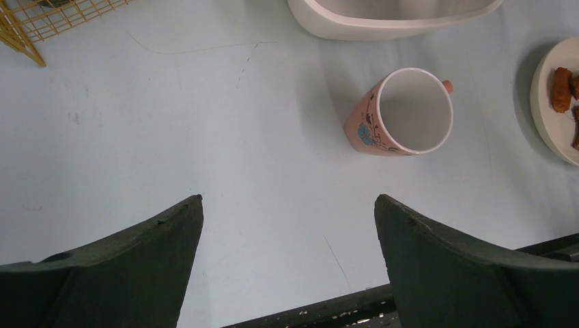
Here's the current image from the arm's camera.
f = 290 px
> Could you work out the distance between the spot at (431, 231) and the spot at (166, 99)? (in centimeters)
Estimated: 30.1 centimeters.
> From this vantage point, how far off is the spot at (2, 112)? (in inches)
Approximately 11.1 inches.
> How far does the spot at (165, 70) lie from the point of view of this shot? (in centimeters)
It's about 31.9 centimeters away.
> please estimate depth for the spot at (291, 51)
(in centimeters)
35.5 centimeters.
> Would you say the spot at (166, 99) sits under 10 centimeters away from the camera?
No.
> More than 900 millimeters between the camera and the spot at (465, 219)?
No.
